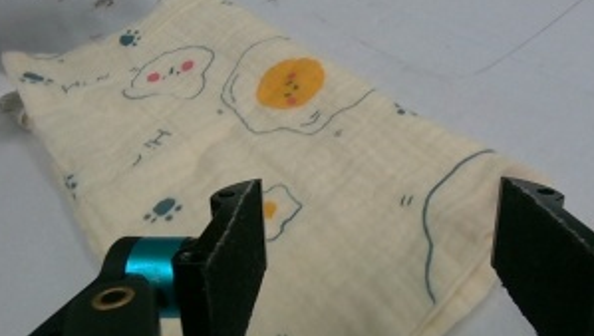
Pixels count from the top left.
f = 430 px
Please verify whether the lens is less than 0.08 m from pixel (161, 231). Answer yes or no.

No.

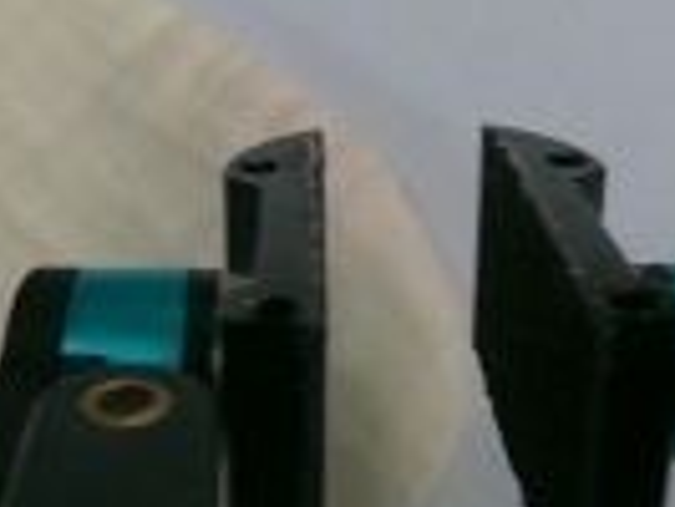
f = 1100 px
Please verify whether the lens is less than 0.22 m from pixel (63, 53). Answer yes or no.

Yes.

